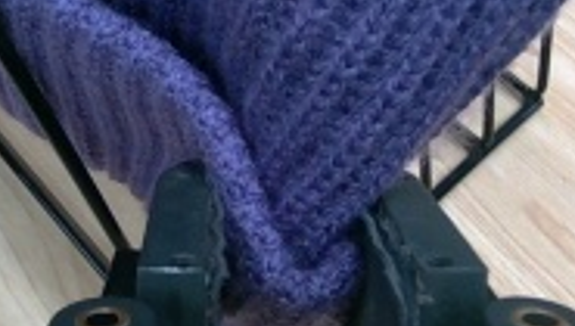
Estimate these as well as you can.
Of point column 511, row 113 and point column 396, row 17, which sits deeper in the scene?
I think point column 511, row 113.
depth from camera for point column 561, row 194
Roughly 24 centimetres.
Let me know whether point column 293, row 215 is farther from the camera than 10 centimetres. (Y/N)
N.
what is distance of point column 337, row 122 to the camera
It's about 7 centimetres away.
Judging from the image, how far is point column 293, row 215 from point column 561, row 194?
Roughly 19 centimetres.
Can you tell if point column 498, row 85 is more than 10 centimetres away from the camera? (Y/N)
Y.
